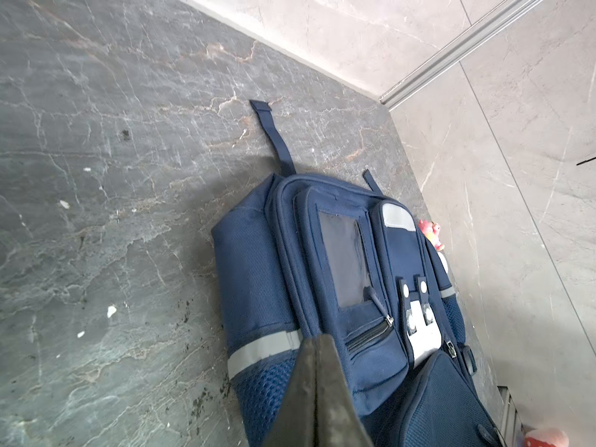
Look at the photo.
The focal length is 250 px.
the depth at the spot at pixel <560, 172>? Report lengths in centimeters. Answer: 45.9 cm.
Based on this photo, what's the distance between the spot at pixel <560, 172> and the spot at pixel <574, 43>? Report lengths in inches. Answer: 8.9 in.
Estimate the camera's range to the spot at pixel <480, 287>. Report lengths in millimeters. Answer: 583 mm.
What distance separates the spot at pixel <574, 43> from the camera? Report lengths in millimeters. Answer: 421 mm.
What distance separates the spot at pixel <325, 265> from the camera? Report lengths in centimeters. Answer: 21.0 cm.
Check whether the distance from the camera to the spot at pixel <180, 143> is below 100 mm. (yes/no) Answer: No.
